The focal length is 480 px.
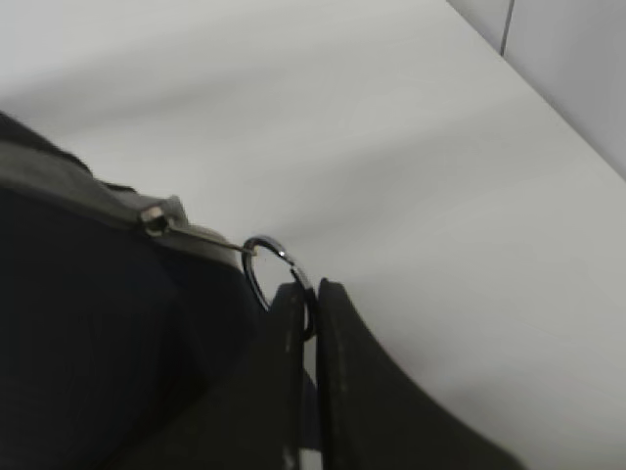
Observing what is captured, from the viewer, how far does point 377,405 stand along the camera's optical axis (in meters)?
0.070

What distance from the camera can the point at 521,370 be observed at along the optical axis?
0.258m

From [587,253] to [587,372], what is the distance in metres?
0.075

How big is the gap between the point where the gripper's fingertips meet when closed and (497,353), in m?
0.183

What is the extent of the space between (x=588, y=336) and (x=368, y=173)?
0.564ft

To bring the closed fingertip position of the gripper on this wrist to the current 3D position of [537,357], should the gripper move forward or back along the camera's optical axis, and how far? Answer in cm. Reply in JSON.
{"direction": "forward", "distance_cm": 14.0}

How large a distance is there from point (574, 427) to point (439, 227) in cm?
13.3

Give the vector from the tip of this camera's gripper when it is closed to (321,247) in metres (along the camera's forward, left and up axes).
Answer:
(0.202, -0.005, 0.005)

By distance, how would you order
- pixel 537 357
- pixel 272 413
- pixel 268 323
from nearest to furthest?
pixel 272 413 → pixel 268 323 → pixel 537 357

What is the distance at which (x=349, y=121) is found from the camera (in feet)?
1.277

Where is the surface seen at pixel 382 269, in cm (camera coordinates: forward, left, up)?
(30.6, -4.3, -3.3)

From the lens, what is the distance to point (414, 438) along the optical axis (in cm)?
6.1

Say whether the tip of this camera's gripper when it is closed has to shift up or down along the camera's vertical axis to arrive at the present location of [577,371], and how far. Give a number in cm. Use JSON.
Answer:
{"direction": "down", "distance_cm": 5.5}

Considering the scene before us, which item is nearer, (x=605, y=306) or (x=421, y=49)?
(x=605, y=306)

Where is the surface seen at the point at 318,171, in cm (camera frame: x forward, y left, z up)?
(36.2, -0.2, 3.4)

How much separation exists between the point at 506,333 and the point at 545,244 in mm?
67

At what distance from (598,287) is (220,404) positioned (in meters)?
0.274

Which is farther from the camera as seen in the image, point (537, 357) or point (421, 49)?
point (421, 49)

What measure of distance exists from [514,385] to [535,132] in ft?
0.620

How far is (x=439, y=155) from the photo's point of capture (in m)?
0.354

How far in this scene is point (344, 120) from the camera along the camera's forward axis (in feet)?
1.282

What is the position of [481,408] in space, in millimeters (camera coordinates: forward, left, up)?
(251, -86, -99)

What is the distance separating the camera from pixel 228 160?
38.6cm

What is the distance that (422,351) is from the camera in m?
0.273

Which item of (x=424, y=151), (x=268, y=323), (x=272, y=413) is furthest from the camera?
(x=424, y=151)

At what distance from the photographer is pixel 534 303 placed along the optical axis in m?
0.279

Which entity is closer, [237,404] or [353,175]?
[237,404]
